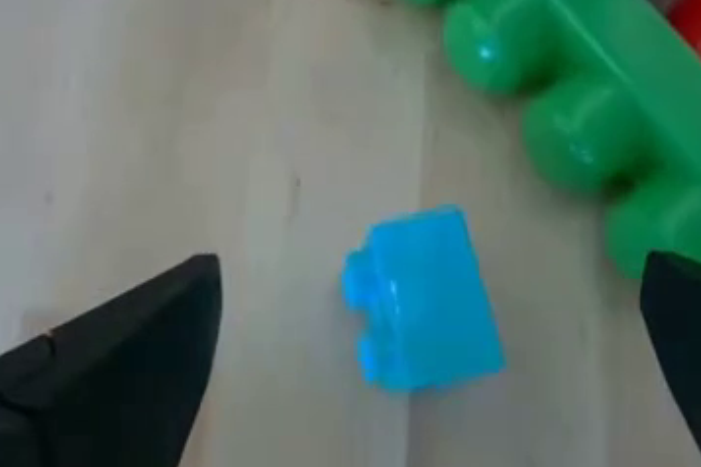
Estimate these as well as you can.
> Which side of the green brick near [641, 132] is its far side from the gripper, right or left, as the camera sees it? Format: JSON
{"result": "right"}
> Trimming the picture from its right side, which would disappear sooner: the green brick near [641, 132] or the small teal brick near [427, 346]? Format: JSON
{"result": "the green brick"}
